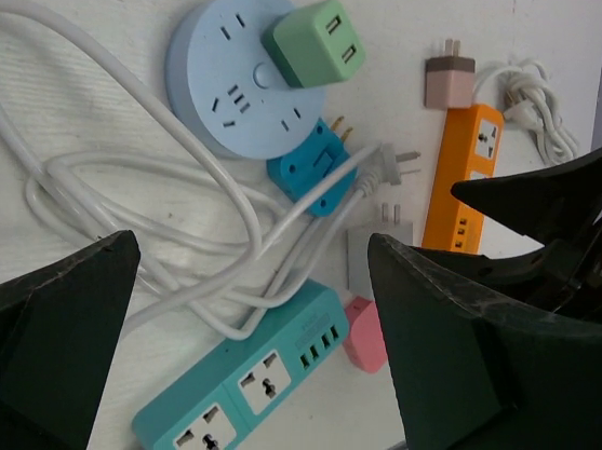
Suppose the right side of the image were blacked out. Would the orange power strip be hidden?
a) yes
b) no
a)

If this photo were turned upside down, which would then appear lower in it: the plug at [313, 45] or the orange power strip?
a) the plug
b) the orange power strip
a)

Would light from a torch held at the plug have to travel left or right across the picture to reach the orange power strip?
a) right
b) left
a)

If both were the same real size, which would look smaller in the photo: the orange power strip or the plug?
a) the plug
b) the orange power strip
b)

If a horizontal line swept down the image from its top edge, which would it touch first, the plug or the orange power strip?
a) the orange power strip
b) the plug
b)

